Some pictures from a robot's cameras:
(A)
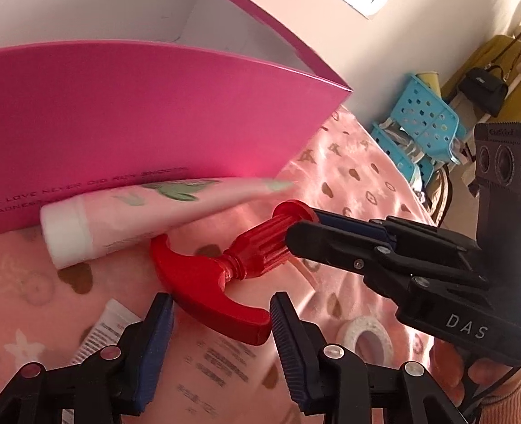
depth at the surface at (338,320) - 7.3 inches
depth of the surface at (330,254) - 5.1 inches
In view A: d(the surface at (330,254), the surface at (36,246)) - 6.0 inches
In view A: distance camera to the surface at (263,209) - 8.4 inches
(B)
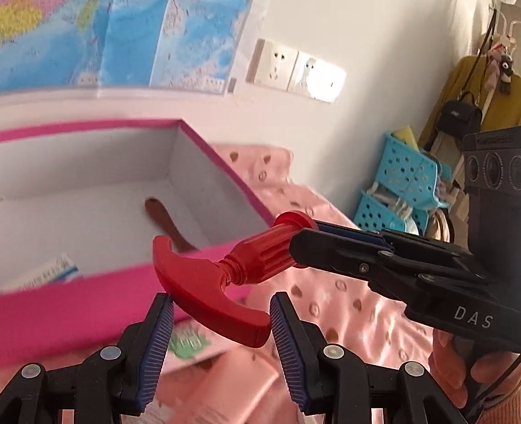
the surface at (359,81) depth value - 24.4 inches
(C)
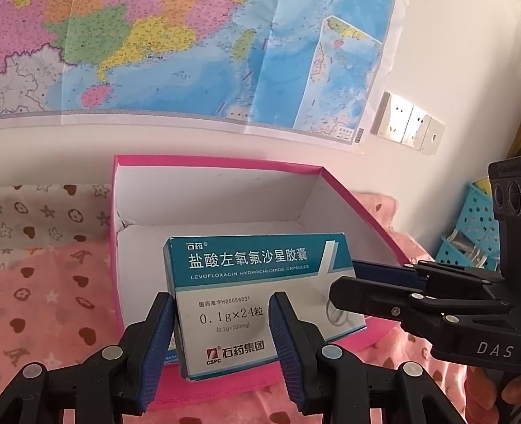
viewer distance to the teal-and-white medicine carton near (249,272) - 5.2 inches
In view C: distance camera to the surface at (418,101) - 18.7 inches
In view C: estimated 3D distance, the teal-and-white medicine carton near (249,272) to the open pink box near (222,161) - 9.1 inches
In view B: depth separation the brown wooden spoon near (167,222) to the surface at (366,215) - 23.2 inches
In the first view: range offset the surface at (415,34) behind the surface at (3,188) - 18.5 inches
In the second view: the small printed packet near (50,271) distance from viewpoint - 8.0 inches
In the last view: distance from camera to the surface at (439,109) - 20.2 inches
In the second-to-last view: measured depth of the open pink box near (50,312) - 5.3 inches
